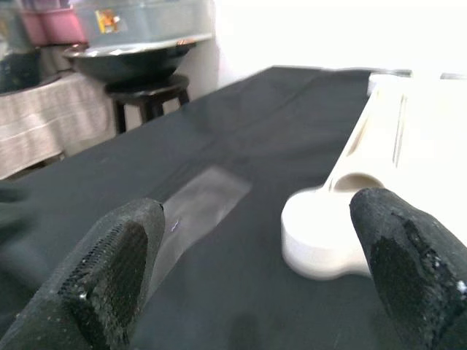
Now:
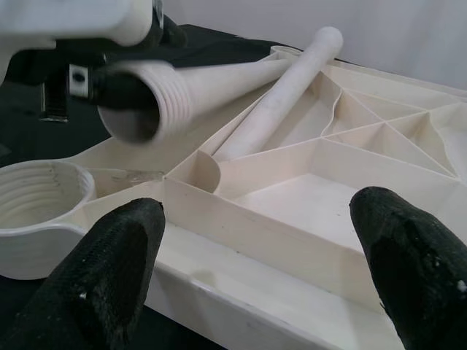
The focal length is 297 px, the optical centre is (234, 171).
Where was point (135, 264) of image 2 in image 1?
on the gripper
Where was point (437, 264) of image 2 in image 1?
on the gripper
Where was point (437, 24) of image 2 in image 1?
out of view
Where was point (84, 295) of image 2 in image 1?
on the gripper
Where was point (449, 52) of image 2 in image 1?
out of view
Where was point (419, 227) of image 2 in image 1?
on the gripper
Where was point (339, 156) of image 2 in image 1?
out of view
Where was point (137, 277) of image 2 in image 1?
on the gripper
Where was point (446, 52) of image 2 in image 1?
out of view
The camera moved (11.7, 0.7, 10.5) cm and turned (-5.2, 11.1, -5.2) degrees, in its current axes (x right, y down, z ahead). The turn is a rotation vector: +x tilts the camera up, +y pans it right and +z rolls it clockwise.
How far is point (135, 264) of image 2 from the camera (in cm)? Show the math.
Same point in image 1: it moves with the camera, so can't triangulate
Depth ≈ 7.5 cm
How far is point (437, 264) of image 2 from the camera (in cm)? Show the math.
Same point in image 1: it moves with the camera, so can't triangulate
Depth ≈ 6.0 cm
